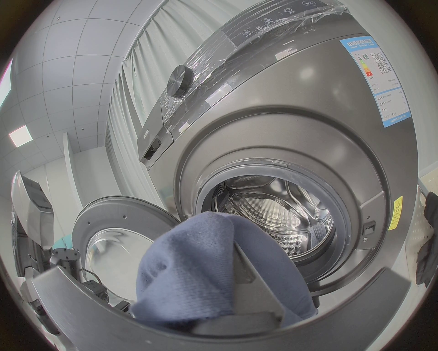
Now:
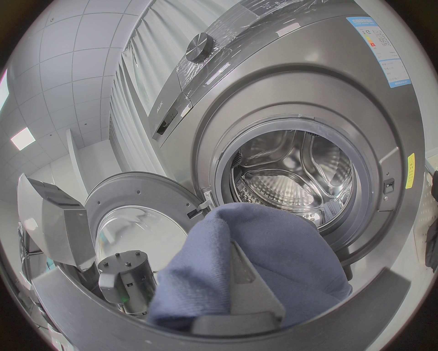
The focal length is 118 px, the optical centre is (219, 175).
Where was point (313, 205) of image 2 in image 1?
[300, 227]
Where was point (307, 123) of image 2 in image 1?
[280, 170]
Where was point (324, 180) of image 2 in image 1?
[310, 204]
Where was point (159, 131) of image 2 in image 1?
[146, 157]
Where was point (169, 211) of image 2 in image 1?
[153, 236]
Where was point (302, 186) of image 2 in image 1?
[289, 209]
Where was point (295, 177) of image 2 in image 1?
[281, 201]
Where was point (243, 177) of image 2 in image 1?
[232, 198]
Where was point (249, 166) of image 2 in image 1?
[237, 188]
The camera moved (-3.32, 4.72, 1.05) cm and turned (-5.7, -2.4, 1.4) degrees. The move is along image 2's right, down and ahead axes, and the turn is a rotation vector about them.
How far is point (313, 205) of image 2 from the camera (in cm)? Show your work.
In image 1: (300, 227)
Lens distortion: too large to triangulate
Estimated depth ≈ 42.1 cm
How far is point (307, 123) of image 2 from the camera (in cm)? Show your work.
In image 1: (280, 170)
Lens distortion: too large to triangulate
Estimated depth ≈ 13.1 cm
